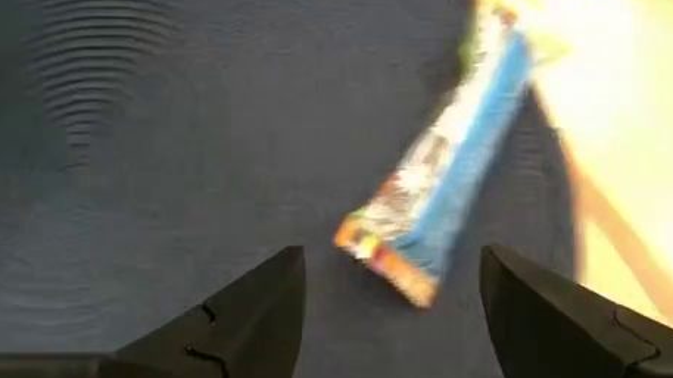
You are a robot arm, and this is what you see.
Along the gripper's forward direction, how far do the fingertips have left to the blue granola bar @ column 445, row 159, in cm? About 6.9 cm, forward only.
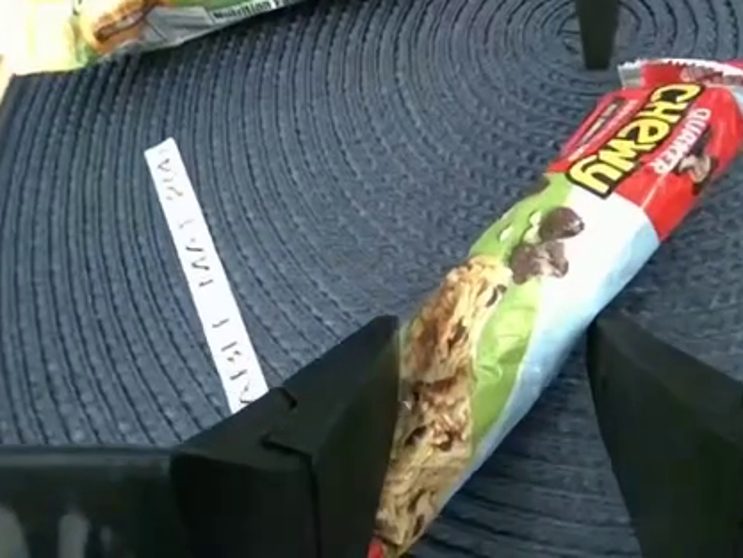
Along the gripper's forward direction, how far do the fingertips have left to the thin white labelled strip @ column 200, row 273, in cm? About 4.0 cm, forward only.
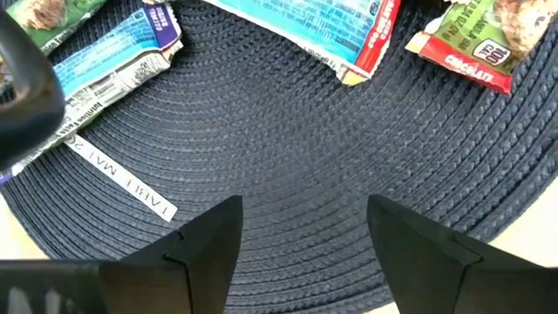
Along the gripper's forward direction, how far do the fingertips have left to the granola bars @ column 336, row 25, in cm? About 3.9 cm, forward only.
